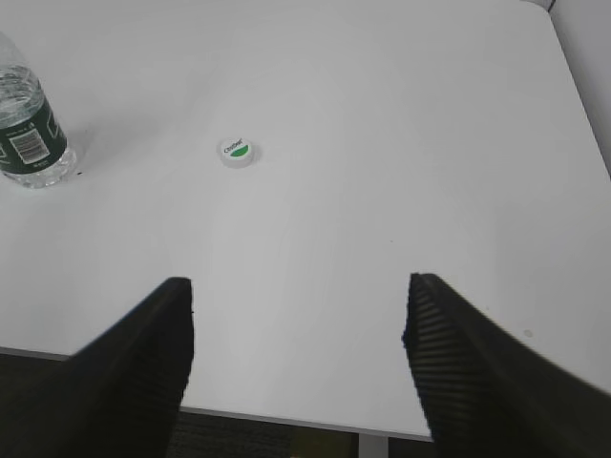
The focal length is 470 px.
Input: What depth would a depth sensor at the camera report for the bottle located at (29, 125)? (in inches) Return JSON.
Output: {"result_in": 14.2}
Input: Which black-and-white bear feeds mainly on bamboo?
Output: The giant panda
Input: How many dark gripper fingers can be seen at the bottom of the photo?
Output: Two fingers
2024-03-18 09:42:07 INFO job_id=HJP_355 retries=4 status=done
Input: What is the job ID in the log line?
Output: HJP_355
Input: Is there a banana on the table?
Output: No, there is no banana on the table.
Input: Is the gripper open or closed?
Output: The gripper is open.
